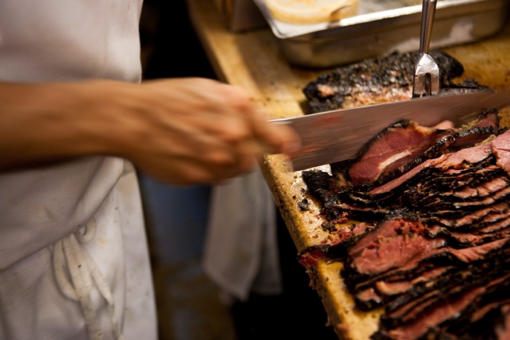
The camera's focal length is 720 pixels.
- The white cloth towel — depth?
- 38.7 in.
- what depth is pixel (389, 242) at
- 21.9 in.
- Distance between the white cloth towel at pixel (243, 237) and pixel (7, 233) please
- 18.0 in.
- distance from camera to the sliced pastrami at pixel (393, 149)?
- 24.8 in.
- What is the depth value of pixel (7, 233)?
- 22.3 in.
